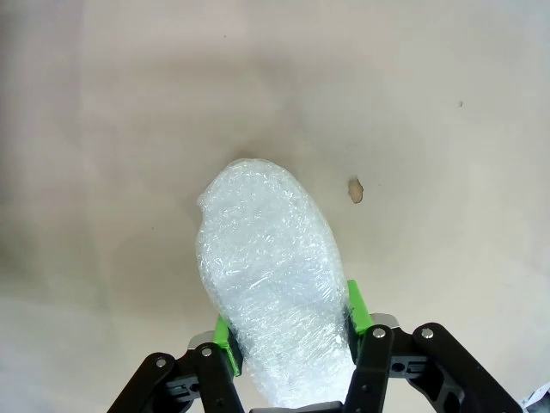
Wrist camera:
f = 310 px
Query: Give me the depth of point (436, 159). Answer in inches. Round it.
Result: 7 inches.
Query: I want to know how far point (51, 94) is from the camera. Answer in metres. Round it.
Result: 0.15 metres.
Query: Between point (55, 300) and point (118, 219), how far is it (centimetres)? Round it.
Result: 10 centimetres.
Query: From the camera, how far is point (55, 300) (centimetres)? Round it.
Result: 20 centimetres.
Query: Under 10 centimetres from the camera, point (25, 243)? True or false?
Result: False.
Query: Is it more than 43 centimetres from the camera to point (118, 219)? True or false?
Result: False.
